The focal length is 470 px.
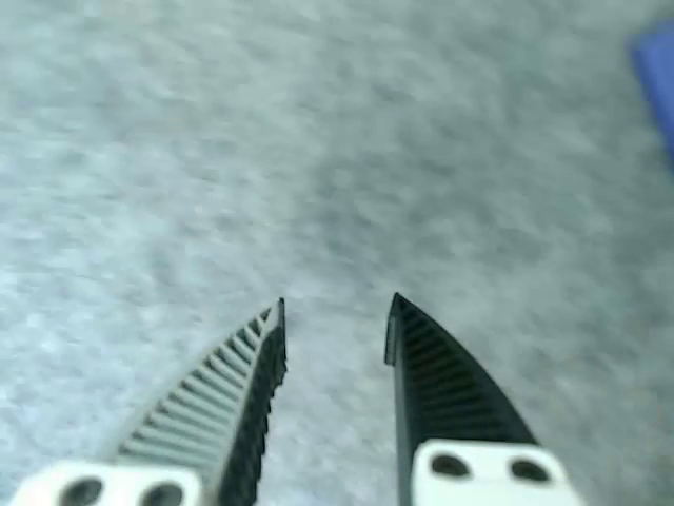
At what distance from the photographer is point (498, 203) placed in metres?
0.138

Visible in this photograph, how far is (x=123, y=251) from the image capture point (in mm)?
149

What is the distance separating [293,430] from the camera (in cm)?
16.2

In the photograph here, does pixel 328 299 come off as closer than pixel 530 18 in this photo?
No

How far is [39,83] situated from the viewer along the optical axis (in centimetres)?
13.6

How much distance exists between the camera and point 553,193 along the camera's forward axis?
0.449 feet

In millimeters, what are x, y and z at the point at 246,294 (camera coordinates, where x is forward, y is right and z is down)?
(150, -28, 13)

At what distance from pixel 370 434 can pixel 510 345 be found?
55 millimetres

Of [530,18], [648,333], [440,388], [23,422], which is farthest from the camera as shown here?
[23,422]

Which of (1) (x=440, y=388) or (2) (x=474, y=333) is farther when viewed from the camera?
(2) (x=474, y=333)

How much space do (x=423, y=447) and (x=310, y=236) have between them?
81mm

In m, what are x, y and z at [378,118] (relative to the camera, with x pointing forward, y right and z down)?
(0.134, 0.012, -0.038)

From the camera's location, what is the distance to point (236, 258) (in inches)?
5.81

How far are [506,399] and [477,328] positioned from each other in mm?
59

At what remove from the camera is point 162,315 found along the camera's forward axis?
154 millimetres

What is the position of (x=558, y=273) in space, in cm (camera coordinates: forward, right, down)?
(14.3, 6.7, 0.6)

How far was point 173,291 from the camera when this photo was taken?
5.98 inches

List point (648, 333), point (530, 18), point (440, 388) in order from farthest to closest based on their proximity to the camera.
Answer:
1. point (648, 333)
2. point (530, 18)
3. point (440, 388)

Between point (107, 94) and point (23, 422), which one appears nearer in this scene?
point (107, 94)

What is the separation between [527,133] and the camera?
13.3cm

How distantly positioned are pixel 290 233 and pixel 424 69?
0.060 m

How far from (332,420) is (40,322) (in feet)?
0.334

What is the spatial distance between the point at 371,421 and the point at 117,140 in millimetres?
118
